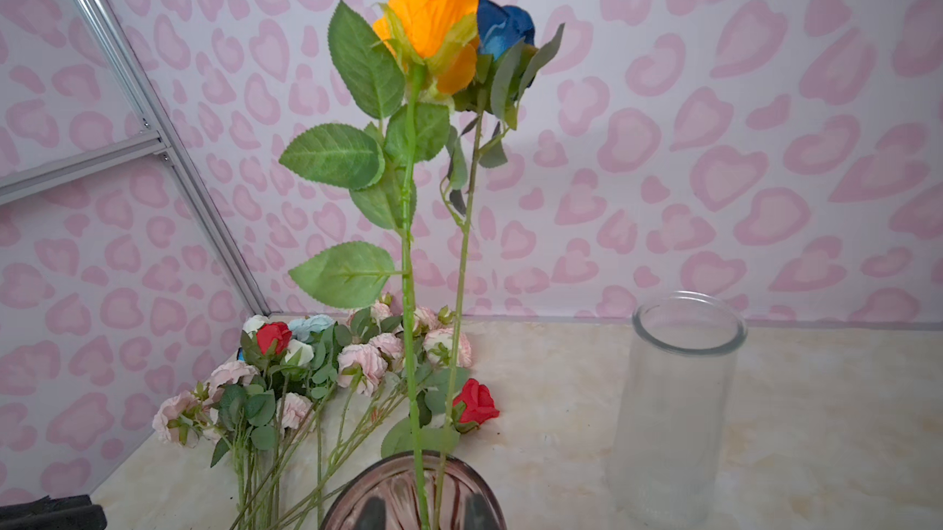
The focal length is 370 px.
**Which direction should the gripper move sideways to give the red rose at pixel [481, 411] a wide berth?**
left

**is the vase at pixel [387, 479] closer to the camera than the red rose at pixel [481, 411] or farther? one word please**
closer

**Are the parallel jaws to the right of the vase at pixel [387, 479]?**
Yes

